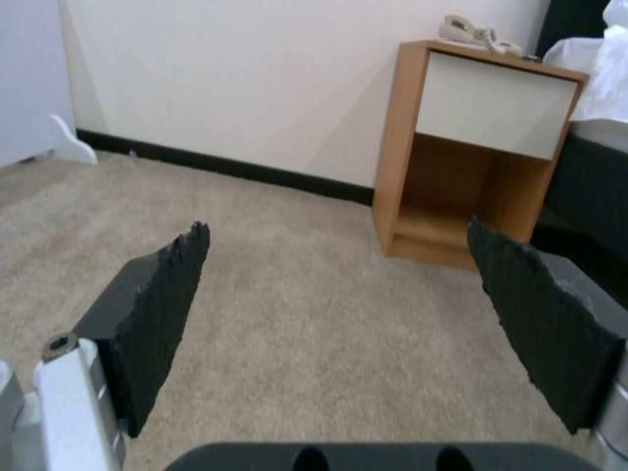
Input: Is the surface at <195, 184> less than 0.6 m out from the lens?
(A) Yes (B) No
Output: B
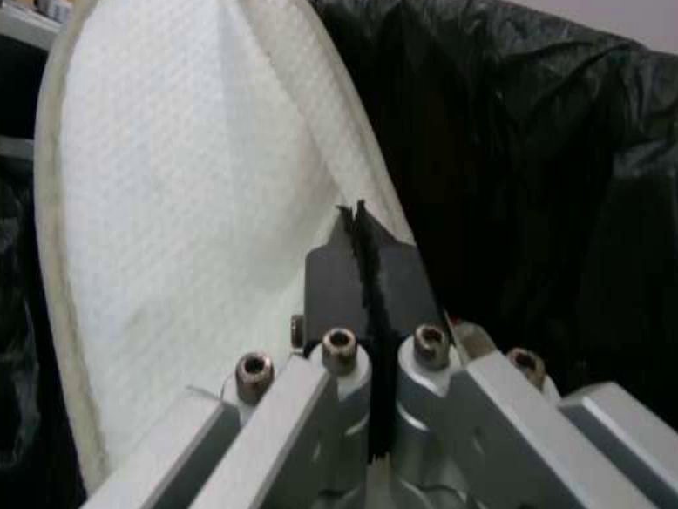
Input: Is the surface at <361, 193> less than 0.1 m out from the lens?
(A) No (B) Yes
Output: A
